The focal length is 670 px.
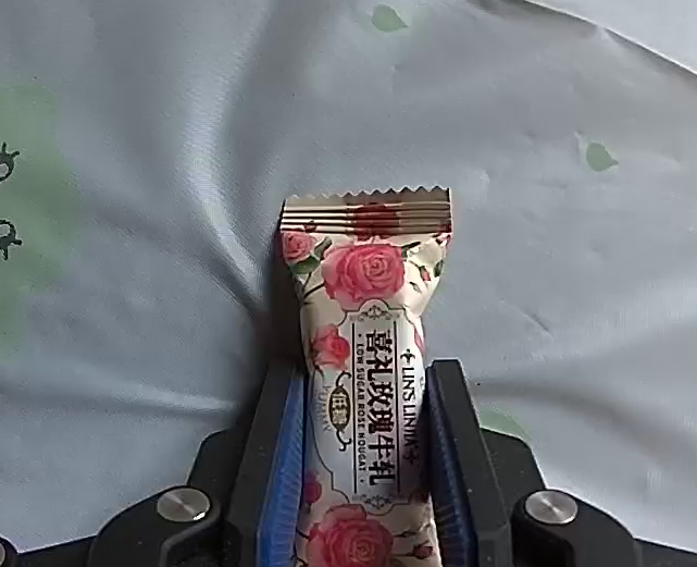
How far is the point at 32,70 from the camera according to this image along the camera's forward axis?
5.01 inches

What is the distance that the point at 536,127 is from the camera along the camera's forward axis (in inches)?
5.77

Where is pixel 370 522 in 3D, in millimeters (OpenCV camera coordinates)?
(4, 42, 111)

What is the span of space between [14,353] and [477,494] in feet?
0.282

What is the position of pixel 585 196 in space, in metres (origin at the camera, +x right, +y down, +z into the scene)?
(0.054, -0.019, 0.145)

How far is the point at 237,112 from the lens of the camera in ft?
0.440

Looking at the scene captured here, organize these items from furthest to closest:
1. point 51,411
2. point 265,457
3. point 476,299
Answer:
1. point 476,299
2. point 51,411
3. point 265,457

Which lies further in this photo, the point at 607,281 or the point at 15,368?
the point at 607,281

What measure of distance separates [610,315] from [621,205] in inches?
1.06

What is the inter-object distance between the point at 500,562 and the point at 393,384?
0.139 ft

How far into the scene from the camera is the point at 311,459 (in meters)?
0.112

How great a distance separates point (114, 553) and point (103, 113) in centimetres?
9.0

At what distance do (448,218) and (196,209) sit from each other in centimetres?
4.9

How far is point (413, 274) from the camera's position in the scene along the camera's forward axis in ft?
0.393

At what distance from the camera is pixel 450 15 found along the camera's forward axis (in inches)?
5.89

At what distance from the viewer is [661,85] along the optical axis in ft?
0.517

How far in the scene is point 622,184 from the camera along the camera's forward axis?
14.8cm

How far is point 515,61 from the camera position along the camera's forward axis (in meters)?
0.150

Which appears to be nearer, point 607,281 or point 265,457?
point 265,457

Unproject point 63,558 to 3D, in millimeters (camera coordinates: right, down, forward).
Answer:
(-36, 36, 75)

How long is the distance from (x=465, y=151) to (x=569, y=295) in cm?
3.8

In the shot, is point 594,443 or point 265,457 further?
point 594,443

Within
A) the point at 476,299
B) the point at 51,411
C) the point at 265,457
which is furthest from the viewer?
the point at 476,299
